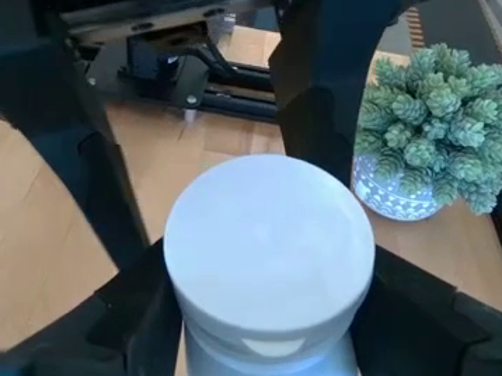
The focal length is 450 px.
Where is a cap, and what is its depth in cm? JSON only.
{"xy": [268, 247], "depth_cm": 8.2}
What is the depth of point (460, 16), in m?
2.71
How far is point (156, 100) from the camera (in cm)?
46.5
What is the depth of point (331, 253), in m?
0.08
